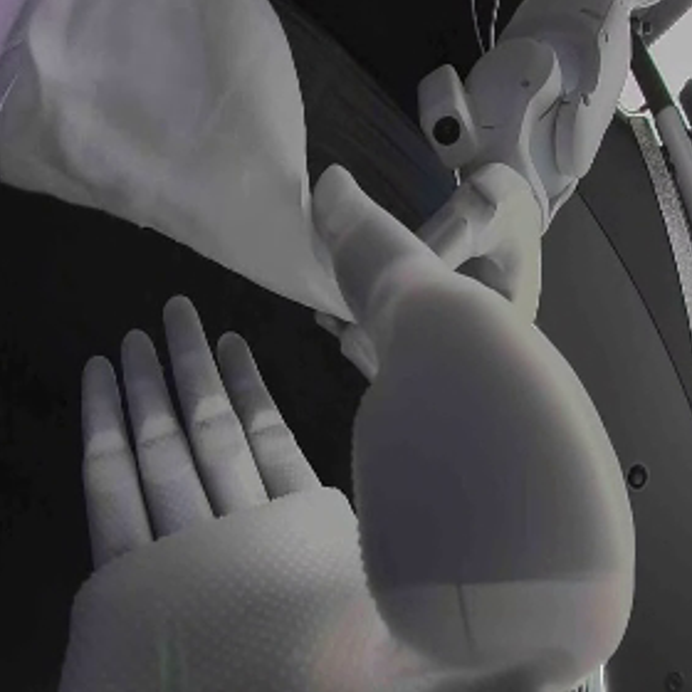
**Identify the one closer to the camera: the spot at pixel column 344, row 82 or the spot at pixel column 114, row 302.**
The spot at pixel column 114, row 302.

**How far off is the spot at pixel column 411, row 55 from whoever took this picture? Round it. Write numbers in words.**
Seven feet.

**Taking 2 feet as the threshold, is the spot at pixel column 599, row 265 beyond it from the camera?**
Yes.

